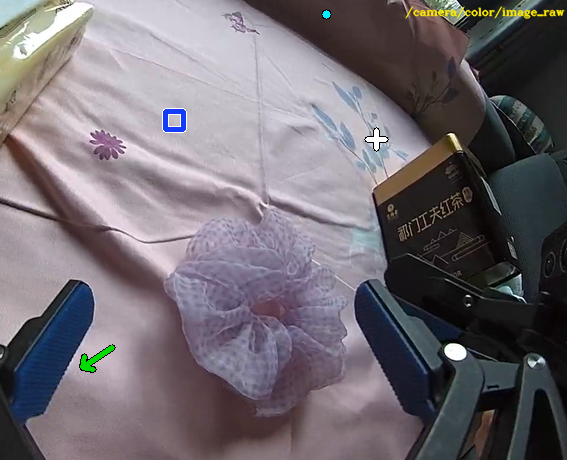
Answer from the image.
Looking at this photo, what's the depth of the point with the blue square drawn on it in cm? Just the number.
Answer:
22.5
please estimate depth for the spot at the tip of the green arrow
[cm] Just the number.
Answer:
12.1
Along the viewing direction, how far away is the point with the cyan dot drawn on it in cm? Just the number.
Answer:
48.3
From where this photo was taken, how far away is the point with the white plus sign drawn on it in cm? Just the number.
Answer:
45.7
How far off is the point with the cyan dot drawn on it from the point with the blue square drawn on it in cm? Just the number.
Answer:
42.3
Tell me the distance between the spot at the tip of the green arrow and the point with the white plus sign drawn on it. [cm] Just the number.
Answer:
45.1
